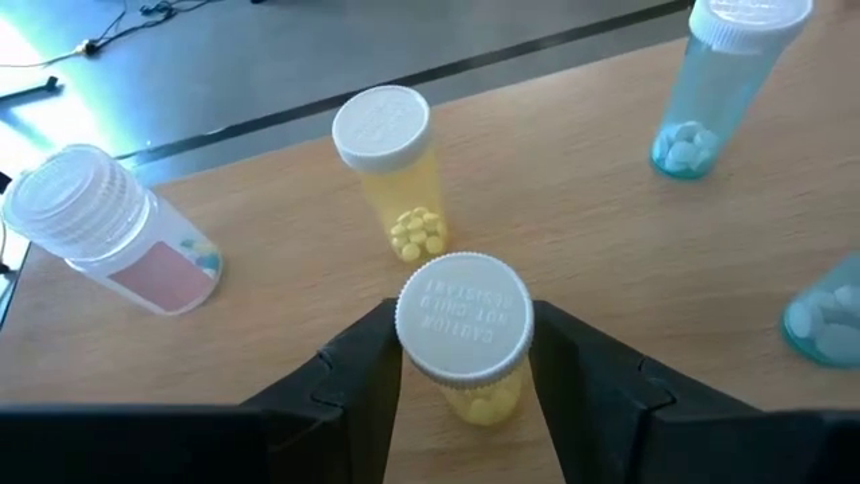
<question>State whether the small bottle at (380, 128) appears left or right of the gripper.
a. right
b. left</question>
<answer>b</answer>
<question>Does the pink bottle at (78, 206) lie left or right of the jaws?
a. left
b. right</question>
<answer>a</answer>
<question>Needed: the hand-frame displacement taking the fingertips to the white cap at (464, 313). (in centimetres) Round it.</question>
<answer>0 centimeters left / 1 centimeter up / 2 centimeters back</answer>
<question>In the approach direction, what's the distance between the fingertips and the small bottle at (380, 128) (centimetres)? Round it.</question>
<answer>2 centimeters</answer>
